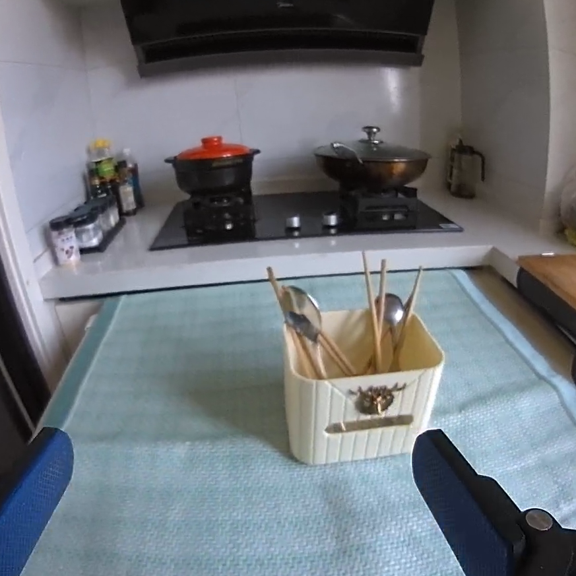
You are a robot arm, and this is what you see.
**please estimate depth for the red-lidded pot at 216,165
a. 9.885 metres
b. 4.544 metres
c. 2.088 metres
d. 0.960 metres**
d

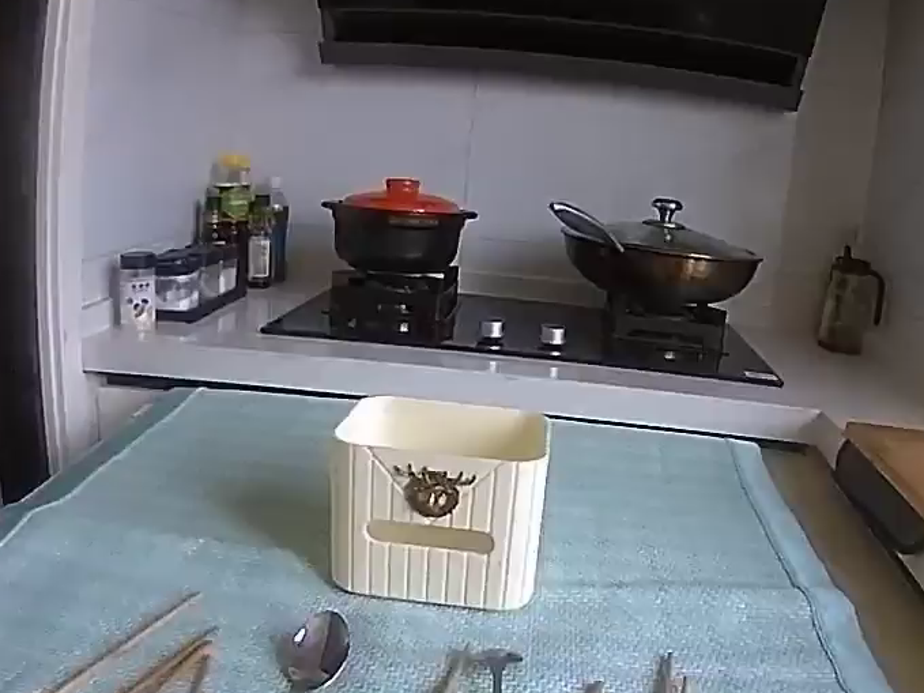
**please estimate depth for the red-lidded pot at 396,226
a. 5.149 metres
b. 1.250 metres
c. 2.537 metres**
b

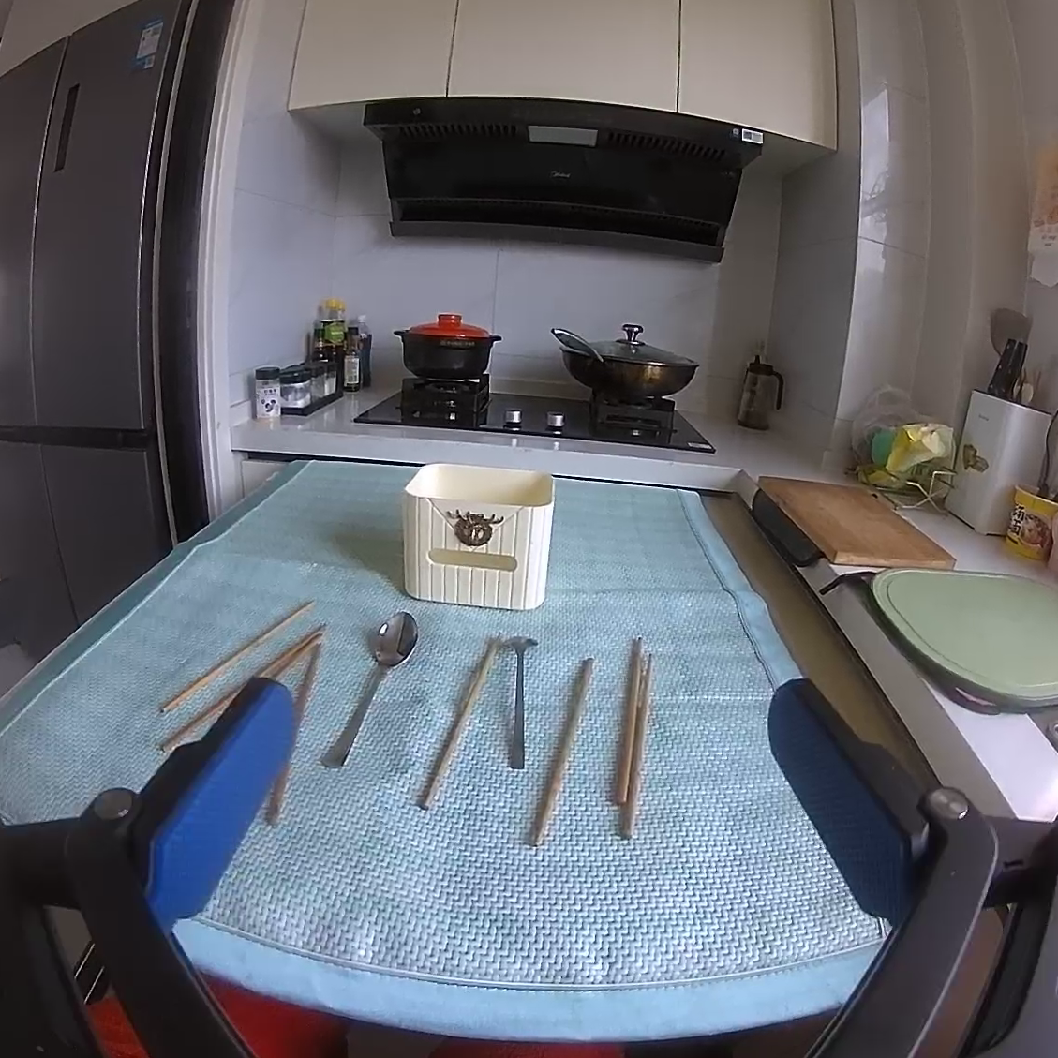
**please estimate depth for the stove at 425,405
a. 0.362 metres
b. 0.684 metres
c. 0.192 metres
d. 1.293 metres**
d

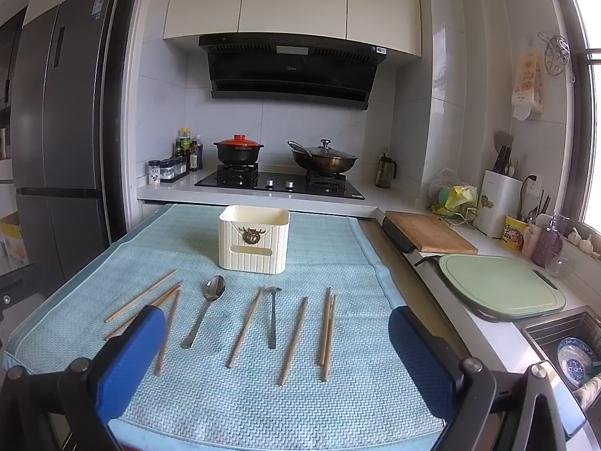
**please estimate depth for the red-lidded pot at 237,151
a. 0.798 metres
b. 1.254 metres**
b

